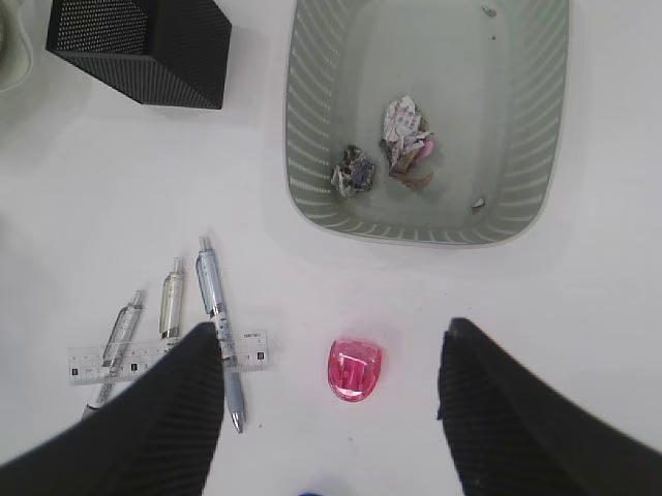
To centre the grey pen near [208, 271] by trimming the frame, which side should I trim, right or left? -> right
Hooking the grey pen near [208, 271] and towing it leftward across the picture would take it which way, toward the centre or away from the centre? -> away from the centre
Which has less clearance from the photo's top edge, the grey pen near [208, 271] or the pink sharpener near [355, 361]? -> the grey pen
